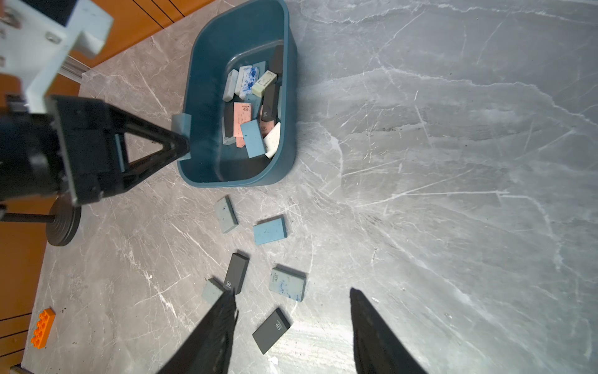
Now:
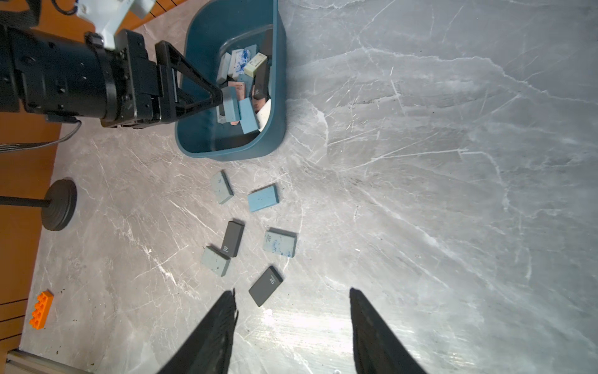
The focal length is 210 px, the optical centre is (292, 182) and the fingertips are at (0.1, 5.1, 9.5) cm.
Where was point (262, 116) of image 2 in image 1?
[270, 140]
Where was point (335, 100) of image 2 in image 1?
[350, 125]
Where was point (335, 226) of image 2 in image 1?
[350, 269]
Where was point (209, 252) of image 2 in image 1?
[211, 285]
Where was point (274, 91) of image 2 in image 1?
[284, 116]
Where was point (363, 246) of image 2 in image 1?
[382, 296]
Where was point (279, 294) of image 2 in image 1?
[285, 341]
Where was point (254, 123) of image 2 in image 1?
[261, 147]
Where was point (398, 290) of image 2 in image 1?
[423, 353]
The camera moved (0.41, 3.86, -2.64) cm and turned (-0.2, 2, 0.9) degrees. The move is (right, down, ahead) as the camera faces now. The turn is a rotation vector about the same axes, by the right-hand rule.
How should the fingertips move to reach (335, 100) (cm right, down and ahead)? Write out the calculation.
Same point in image 1: (350, 125)
Lens distortion: small, but non-square pixels can throw off triangulation
Depth by eye ≈ 29.9 cm
Right of the camera ≈ 6.1 cm
Down from the camera ≈ -11.0 cm
Offset = (right, down, depth) - fingertips = (6.1, -11.0, 29.9) - (0.1, 5.1, 9.5) = (6.0, -16.1, 20.4) cm
If I closed now, would that point be between the fingertips? no
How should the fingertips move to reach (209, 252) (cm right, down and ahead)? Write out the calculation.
Same point in image 1: (211, 285)
Lens distortion: small
With the camera's turn undone = (211, 285) rotated by (0.2, -2, -0.9) degrees = (204, 287)
Disparity in y = 287 - 252 = 35 px
Pixels from centre = 287 - 182 = 105 px
Depth = (focal length × move down - pixels from centre × move ahead) / disparity = (210 × 3.86 - 105 × (-2.64)) / 35 = (810.6 - (-277.2)) / 35 = 1087.8 / 35 = 31.1 cm
Right of the camera ≈ -12.3 cm
Down from the camera ≈ 9.6 cm
Offset = (right, down, depth) - fingertips = (-12.3, 9.6, 31.1) - (0.1, 5.1, 9.5) = (-12.4, 4.5, 21.6) cm
If I closed now, would that point be between the fingertips? no
